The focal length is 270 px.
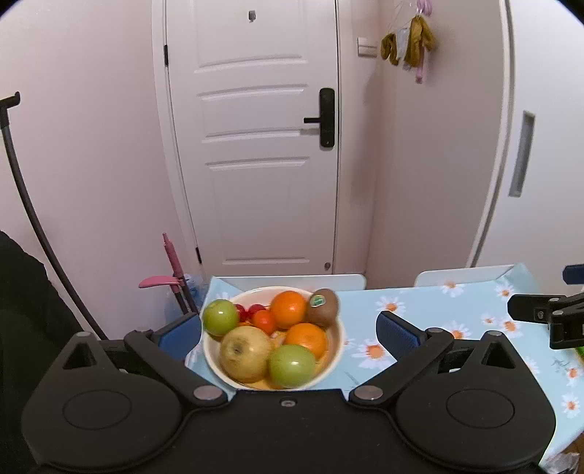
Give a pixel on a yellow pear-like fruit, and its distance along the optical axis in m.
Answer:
(245, 353), 0.310 m

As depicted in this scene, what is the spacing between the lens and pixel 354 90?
1022 millimetres

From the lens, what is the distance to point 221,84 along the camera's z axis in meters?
1.014

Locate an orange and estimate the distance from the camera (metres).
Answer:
(306, 339), 0.346 metres

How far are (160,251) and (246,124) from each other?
699 mm

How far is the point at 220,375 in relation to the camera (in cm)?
31.4

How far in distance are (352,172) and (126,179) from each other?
99.3cm

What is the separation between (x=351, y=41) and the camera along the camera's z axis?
0.893 meters

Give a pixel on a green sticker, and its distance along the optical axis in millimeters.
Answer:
(317,300), 384 millimeters

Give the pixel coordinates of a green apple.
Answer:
(292, 365)

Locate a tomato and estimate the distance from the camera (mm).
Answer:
(264, 321), 371 mm

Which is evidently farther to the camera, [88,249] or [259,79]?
[259,79]

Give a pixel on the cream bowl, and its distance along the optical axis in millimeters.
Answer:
[334,359], 333 millimeters

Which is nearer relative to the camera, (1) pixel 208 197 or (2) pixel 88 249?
(2) pixel 88 249

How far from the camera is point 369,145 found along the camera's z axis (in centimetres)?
116.1

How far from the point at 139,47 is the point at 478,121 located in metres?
1.231

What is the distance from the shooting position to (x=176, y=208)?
133.4cm

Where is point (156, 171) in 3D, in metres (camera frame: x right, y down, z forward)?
(-0.604, -0.369, 1.100)

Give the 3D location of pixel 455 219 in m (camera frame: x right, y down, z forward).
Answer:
(0.426, -0.085, 0.599)

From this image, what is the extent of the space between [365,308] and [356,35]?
3.702 ft

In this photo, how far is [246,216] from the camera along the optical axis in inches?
54.26

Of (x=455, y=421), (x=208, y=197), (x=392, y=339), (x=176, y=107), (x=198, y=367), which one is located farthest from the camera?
(x=208, y=197)

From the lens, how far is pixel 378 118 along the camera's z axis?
42.79 inches
